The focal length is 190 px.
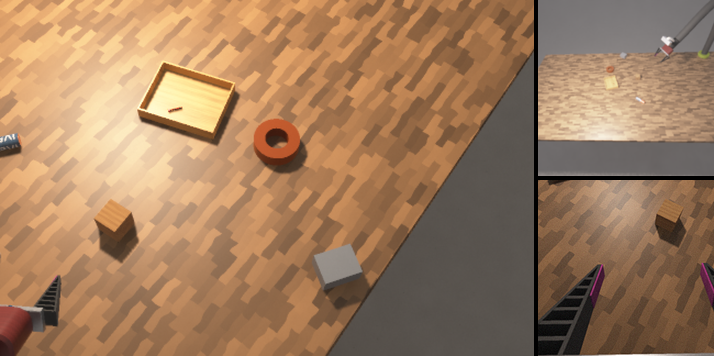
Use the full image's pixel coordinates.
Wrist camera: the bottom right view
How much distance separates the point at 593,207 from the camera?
1.059 ft

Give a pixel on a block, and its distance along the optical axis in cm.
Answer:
(668, 215), 27.4 cm

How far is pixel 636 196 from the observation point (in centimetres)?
32.5

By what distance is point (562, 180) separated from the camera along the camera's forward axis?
0.34 metres

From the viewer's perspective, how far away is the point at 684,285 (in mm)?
277

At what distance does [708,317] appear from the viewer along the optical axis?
0.862 feet

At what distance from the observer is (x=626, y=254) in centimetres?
29.6
